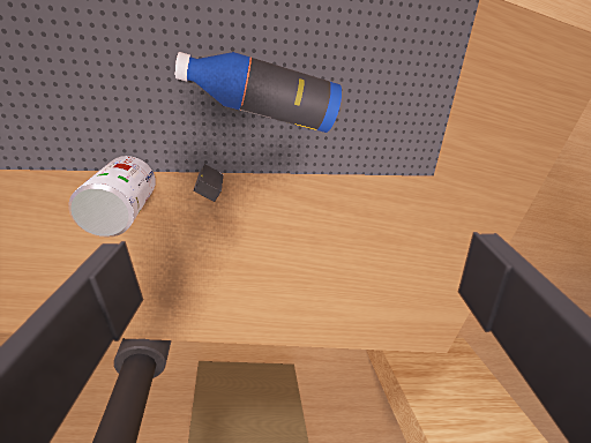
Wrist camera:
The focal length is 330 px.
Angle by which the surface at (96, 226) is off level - 1°
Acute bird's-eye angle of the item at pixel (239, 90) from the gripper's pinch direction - 17°
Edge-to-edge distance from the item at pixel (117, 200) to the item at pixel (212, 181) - 0.06 meters
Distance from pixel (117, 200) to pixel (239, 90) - 0.19 meters
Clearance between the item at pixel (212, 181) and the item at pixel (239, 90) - 0.09 meters
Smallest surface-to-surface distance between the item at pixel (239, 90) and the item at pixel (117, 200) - 0.12 meters
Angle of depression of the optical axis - 62°
